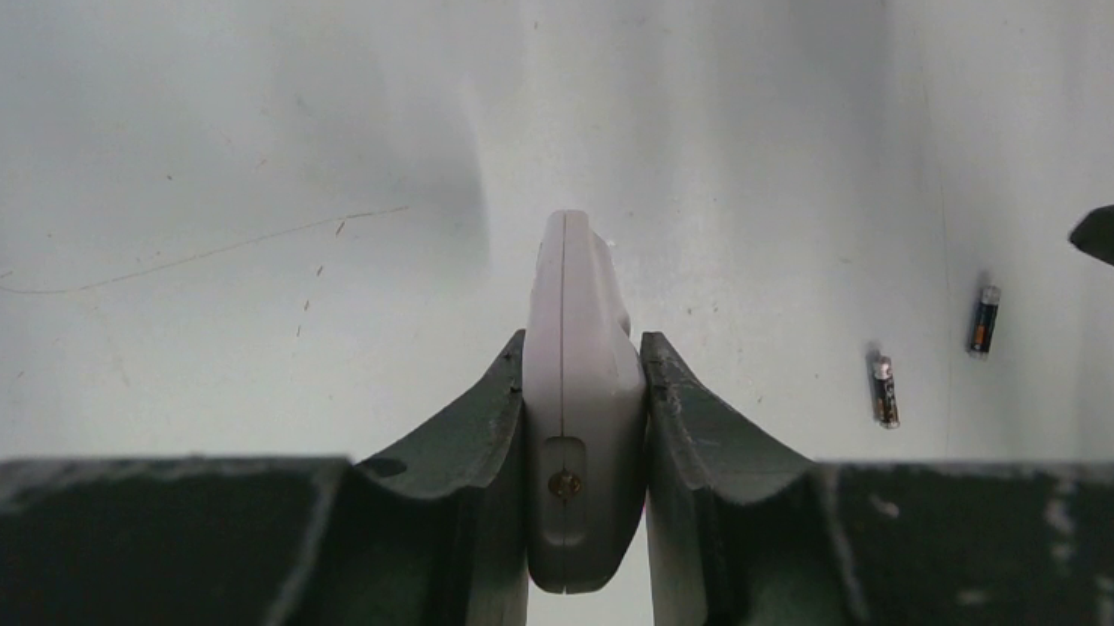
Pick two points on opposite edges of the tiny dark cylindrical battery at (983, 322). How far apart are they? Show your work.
True size ≈ 4.2 cm
Endpoints: (977, 356), (991, 285)
Size in the image = √((991 - 977)² + (356 - 285)²) = 72 px
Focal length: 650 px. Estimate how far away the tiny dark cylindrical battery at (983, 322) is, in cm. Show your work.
Distance = focal length × true size / size in the image = 650 × 4.2 / 72 = 37.9 cm
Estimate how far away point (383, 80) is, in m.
0.256
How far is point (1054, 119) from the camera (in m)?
0.360
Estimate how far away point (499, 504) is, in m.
0.077
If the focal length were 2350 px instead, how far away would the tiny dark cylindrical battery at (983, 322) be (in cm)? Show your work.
Distance = focal length × true size / size in the image = 2350 × 4.2 / 72 = 137.1 cm
